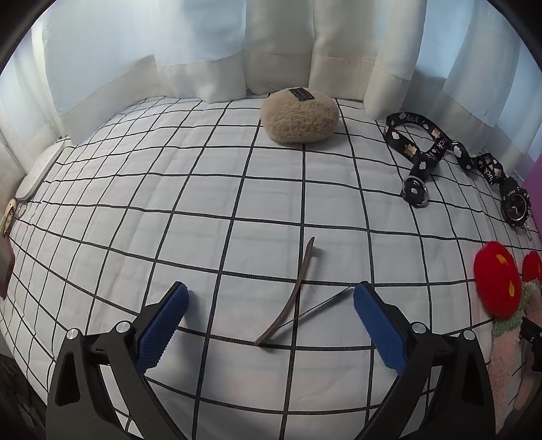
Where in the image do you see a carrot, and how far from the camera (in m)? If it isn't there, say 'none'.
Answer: none
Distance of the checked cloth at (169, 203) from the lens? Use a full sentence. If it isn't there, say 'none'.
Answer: The estimated depth of the checked cloth at (169, 203) from the camera is 0.147 m.
